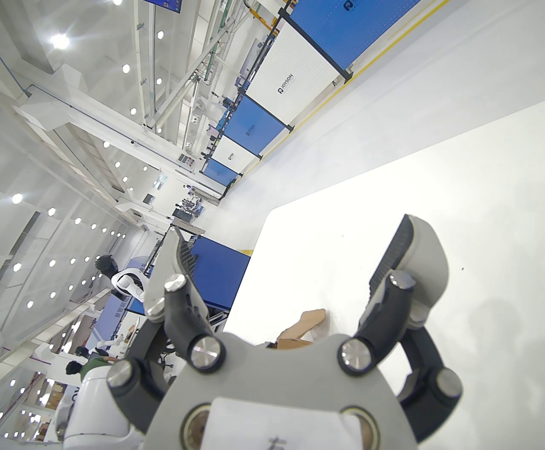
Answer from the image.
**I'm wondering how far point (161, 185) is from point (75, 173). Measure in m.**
1.86 m

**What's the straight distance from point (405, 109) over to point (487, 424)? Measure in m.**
1.98 m

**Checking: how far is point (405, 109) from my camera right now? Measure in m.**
1.62 m

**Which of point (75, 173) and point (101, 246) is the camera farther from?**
Point (101, 246)

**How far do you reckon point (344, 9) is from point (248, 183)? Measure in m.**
3.29 m

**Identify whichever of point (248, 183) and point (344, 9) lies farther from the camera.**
Point (248, 183)

